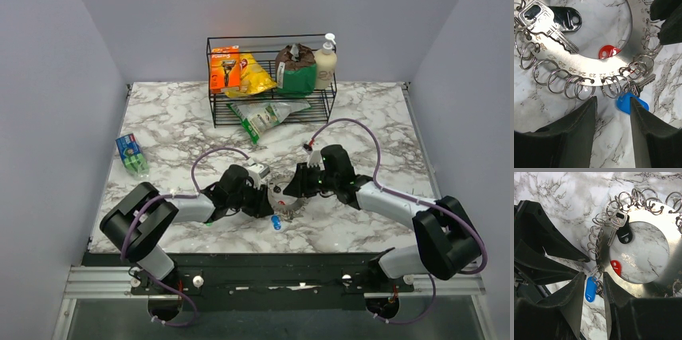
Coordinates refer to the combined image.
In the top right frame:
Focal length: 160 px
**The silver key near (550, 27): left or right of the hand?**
left

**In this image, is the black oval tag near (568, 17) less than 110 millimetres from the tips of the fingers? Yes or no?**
yes

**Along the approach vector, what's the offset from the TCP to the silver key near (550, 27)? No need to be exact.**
41 millimetres

